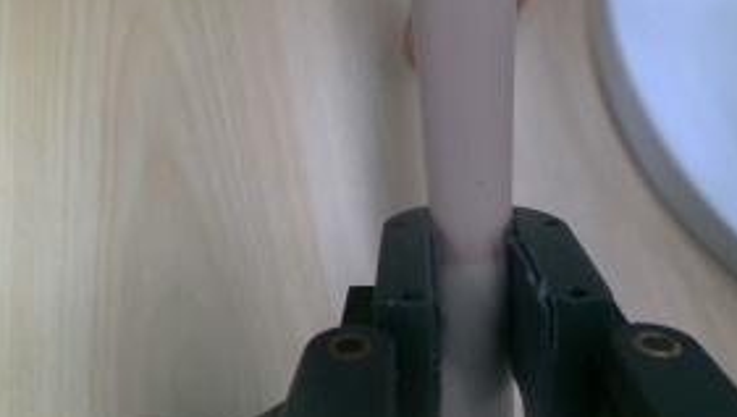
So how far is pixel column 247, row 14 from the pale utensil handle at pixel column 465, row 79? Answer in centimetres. About 10.2 cm
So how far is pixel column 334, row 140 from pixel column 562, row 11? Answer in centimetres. About 7.9 cm
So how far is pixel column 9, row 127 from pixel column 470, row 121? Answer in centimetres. About 12.8 cm
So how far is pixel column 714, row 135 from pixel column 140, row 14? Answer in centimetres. About 15.9 cm
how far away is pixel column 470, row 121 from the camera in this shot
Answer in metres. About 0.085 m
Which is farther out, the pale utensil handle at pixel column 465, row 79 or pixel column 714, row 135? Pixel column 714, row 135
